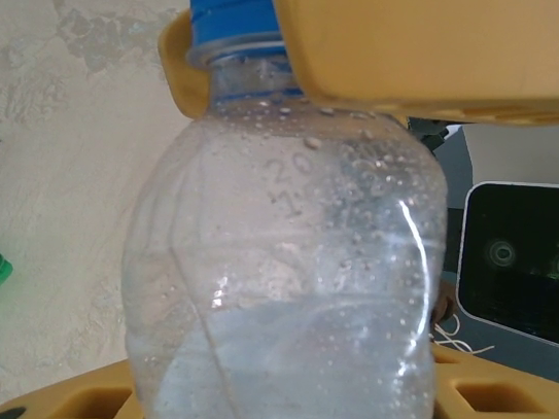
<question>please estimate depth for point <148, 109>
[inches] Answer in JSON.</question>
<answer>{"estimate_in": 19.0}</answer>
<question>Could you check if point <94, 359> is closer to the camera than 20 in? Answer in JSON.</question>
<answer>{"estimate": true}</answer>
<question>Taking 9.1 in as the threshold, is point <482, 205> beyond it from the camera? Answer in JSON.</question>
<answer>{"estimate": false}</answer>
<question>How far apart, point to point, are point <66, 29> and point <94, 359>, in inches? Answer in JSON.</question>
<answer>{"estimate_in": 14.8}</answer>
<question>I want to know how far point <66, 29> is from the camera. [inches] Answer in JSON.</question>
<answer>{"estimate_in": 18.8}</answer>
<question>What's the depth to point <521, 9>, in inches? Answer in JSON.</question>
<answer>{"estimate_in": 1.6}</answer>
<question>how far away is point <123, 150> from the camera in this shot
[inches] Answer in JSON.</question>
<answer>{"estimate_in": 17.8}</answer>
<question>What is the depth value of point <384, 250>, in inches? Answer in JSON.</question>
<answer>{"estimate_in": 2.1}</answer>
